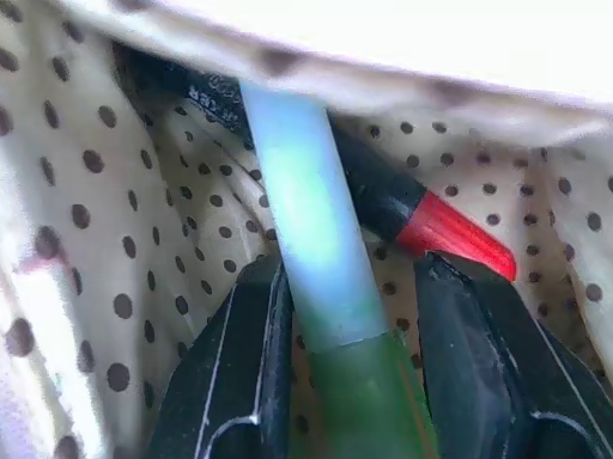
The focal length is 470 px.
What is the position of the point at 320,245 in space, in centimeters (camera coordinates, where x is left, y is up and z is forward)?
(-0.3, -0.3, 8.8)

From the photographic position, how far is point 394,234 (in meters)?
0.111

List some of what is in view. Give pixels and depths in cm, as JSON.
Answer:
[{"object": "slim red-and-black marker", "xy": [426, 216], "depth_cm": 10.7}, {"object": "thick light green highlighter", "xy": [329, 318], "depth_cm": 8.7}]

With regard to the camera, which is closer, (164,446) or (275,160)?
(164,446)

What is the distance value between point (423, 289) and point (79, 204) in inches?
2.42

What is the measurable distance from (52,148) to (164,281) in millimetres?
32

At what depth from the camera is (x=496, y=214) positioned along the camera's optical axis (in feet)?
0.403

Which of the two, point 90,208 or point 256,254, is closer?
point 90,208

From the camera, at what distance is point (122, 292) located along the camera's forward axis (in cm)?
7.2

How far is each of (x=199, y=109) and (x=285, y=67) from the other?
0.056m

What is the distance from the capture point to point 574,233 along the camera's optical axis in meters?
0.104

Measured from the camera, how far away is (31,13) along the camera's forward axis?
6.8cm

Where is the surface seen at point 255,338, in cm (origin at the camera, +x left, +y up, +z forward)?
(0.7, -1.5, 6.7)

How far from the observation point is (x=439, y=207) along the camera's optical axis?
0.353 ft

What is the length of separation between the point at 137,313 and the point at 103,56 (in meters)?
0.045

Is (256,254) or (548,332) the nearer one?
(548,332)

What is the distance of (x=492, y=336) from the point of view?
6.7cm

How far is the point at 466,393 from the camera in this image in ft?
0.217
